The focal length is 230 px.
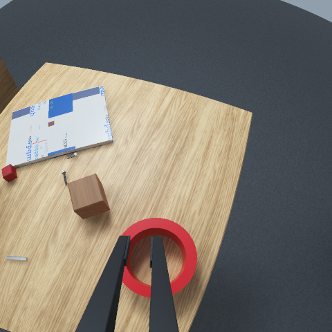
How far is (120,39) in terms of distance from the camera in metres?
2.132

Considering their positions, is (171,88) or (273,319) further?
(273,319)

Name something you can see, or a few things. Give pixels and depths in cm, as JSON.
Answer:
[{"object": "block", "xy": [88, 196], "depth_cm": 30.3}, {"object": "cube", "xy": [9, 173], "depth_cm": 34.1}, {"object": "bolt", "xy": [64, 177], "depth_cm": 35.8}, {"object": "book", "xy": [59, 127], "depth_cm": 40.0}]

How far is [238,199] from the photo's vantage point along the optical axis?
1.352 metres

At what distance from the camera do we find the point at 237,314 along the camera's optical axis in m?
1.037

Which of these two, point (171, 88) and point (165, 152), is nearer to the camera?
point (165, 152)

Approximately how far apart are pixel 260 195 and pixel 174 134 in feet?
3.763

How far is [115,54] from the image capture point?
78.59 inches

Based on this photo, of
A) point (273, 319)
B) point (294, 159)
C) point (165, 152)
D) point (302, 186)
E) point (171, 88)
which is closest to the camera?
point (165, 152)

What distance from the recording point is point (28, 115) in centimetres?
41.5

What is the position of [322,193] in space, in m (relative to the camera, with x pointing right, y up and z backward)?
(1.117, -0.194, -1.374)

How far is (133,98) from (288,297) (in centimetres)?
135.5

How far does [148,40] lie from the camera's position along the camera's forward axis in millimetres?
2107

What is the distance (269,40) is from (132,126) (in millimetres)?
2625

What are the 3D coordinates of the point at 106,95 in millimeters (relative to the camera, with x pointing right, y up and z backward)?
(-124, 147, -452)

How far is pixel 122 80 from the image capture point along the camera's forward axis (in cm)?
47.4

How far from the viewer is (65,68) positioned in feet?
1.638

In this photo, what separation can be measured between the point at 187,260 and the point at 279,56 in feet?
8.362
